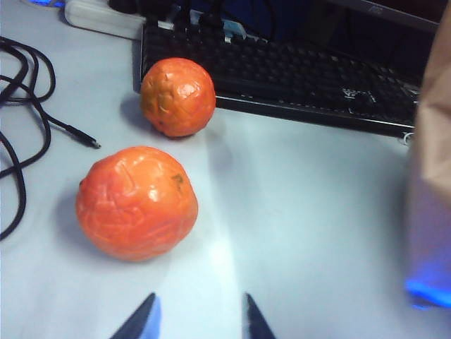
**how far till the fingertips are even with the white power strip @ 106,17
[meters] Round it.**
0.41 m

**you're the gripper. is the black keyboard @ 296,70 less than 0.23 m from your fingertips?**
no

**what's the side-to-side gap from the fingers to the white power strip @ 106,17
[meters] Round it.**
0.16 m to the left

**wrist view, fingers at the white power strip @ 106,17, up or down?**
up

